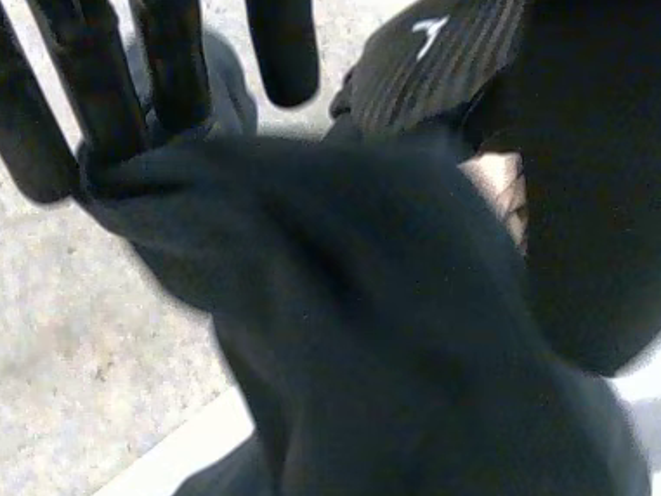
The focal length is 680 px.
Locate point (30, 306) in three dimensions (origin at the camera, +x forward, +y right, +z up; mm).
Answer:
(710, -324, -63)

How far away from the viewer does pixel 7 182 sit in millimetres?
738

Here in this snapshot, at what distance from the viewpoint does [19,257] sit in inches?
28.33

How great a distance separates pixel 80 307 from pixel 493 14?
627 millimetres

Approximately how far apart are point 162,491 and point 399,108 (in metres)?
0.443

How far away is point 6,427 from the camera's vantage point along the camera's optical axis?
0.645 metres

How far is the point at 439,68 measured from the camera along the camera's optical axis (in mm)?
259

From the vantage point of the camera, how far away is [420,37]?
27.9cm

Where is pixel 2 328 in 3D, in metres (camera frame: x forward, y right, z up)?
(0.678, -0.340, -0.084)

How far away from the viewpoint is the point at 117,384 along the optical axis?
757mm

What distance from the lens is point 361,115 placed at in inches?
11.12

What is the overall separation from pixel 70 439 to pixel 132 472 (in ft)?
0.245

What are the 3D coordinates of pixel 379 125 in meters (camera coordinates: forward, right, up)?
(0.268, 0.018, 0.047)

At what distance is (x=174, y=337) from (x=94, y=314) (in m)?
0.113

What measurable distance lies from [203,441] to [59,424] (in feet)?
0.519

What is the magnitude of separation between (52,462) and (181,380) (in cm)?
19.4

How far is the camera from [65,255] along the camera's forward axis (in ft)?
2.500

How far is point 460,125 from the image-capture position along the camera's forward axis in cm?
24.7
